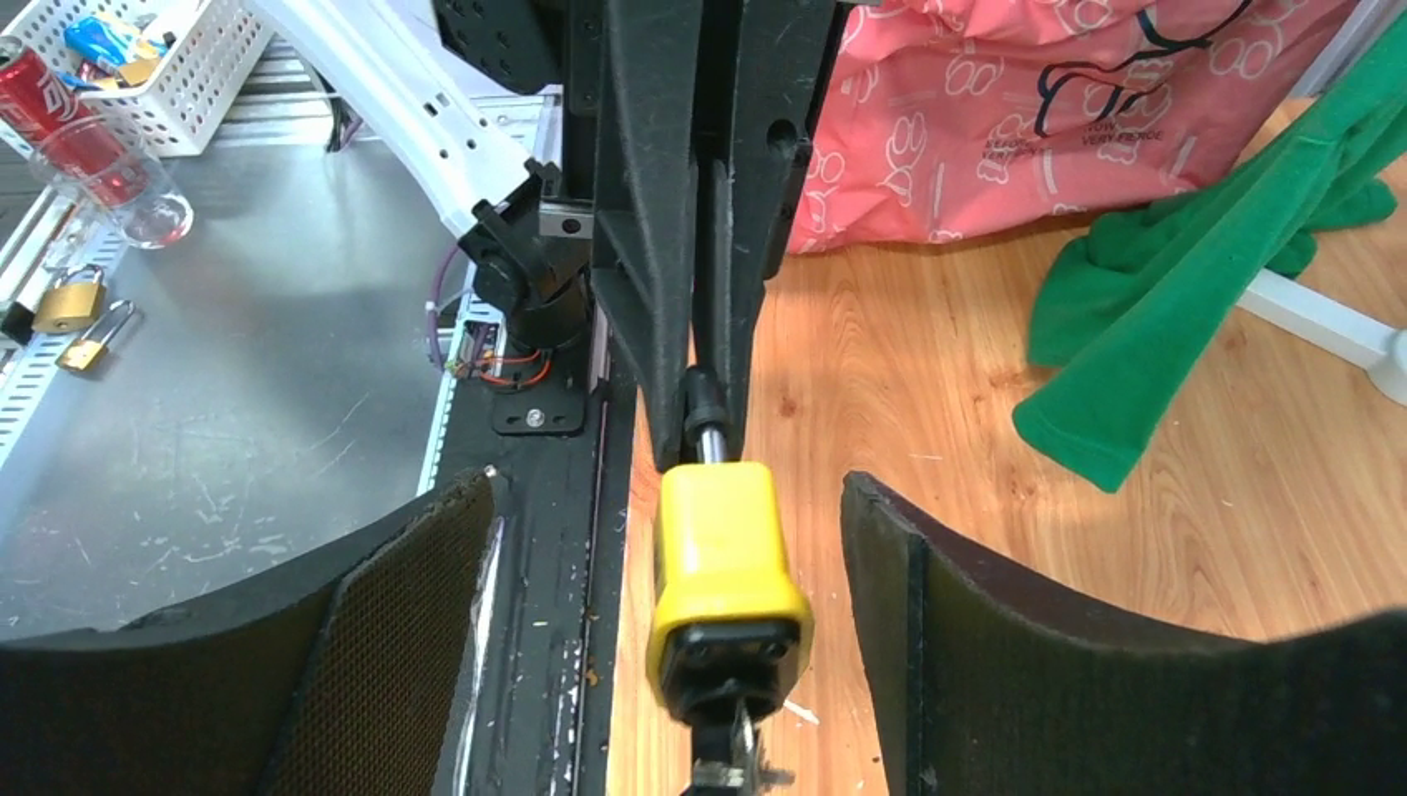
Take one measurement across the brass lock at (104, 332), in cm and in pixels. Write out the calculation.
True size ≈ 7.1 cm
Opposite edges: (69, 368), (132, 305)
Size in pixels = √((132 − 69)² + (368 − 305)²) = 89 px
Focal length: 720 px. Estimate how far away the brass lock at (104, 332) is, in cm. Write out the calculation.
Distance = focal length × true size ÷ size in pixels = 720 × 7.1 ÷ 89 = 57.4 cm
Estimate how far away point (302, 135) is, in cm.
73.9
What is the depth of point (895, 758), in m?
0.108
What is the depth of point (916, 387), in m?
0.539
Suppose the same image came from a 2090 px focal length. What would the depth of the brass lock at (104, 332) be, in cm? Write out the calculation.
Distance = focal length × true size ÷ size in pixels = 2090 × 7.1 ÷ 89 = 166.7 cm
